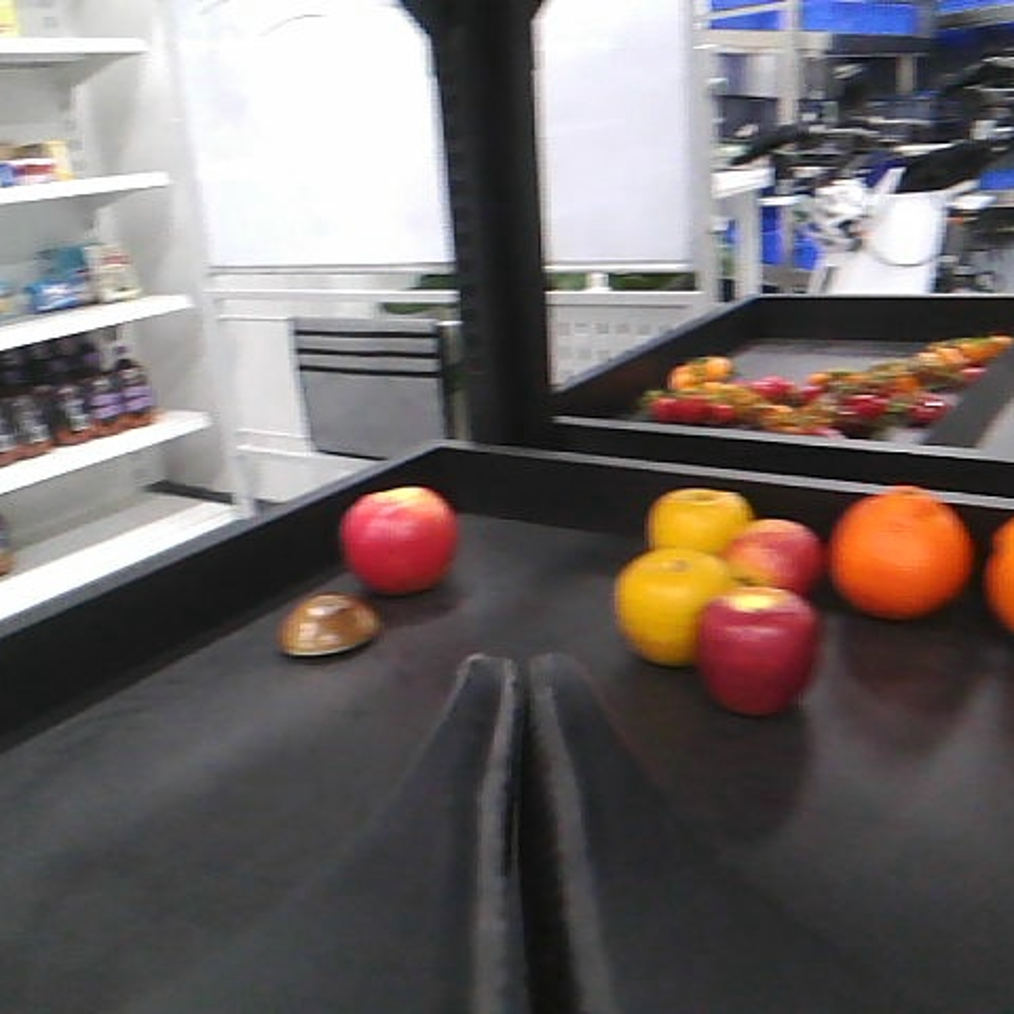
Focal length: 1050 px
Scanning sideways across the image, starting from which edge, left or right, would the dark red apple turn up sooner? right
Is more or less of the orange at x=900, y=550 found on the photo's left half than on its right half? less
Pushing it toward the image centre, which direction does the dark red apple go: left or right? left
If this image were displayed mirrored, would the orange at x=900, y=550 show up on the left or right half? left
